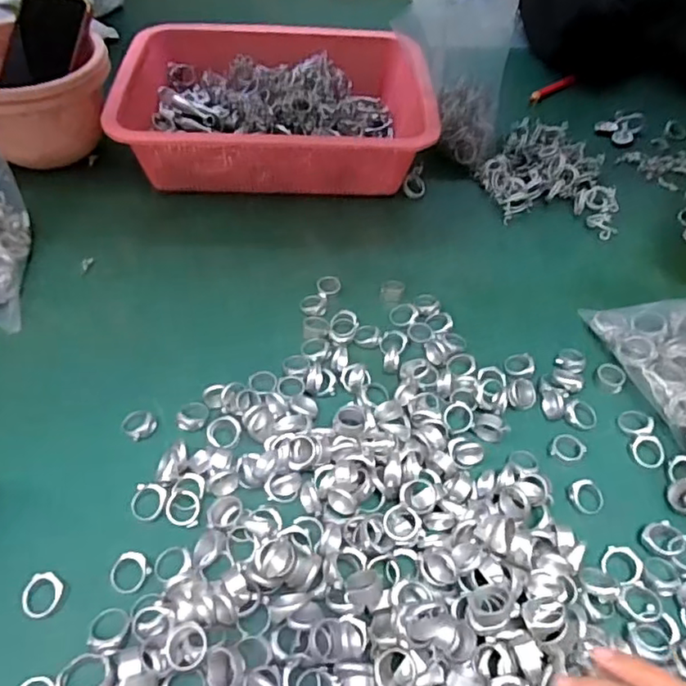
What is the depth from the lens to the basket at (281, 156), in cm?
62.6
